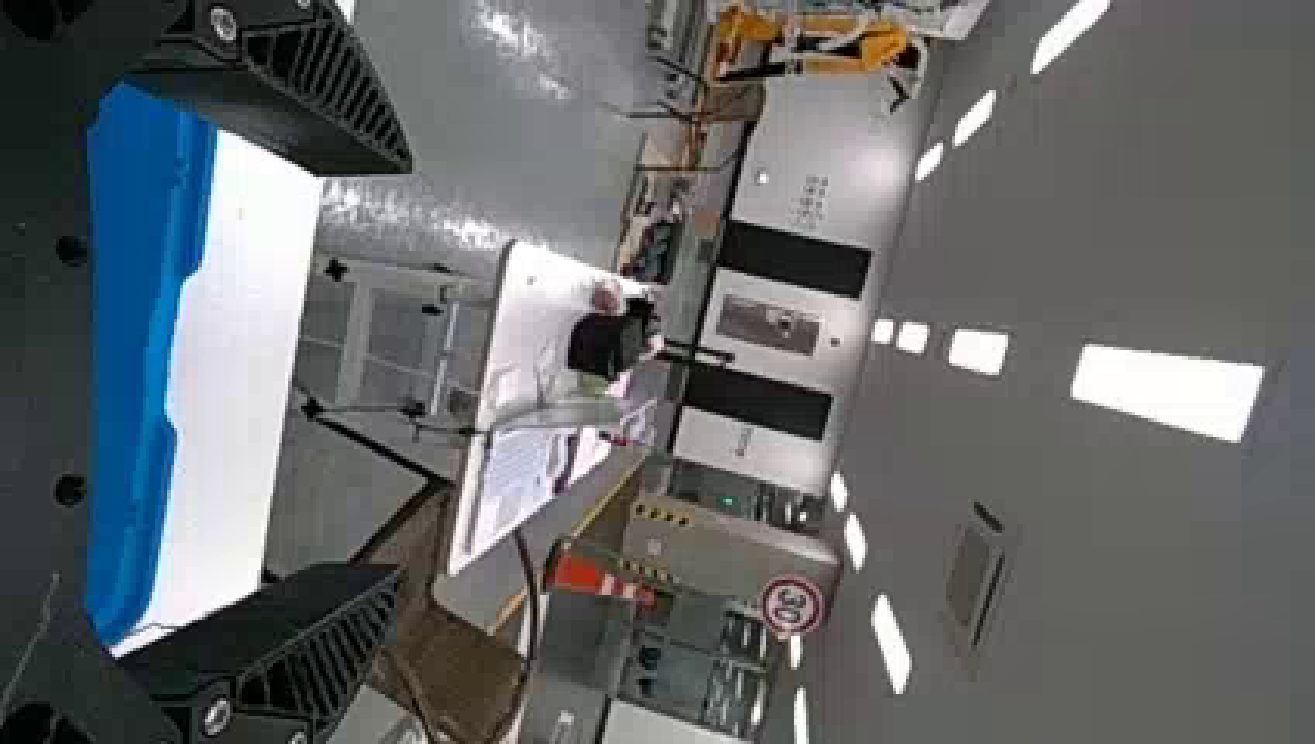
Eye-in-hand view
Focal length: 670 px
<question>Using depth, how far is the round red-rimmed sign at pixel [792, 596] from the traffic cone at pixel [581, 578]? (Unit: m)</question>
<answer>1.582 meters</answer>
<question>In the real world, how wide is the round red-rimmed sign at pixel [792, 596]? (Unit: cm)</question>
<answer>43.4 centimeters</answer>
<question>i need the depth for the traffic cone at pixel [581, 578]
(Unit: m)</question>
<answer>4.888 meters</answer>
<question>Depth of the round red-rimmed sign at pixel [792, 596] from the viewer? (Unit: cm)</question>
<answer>502.9 centimeters</answer>
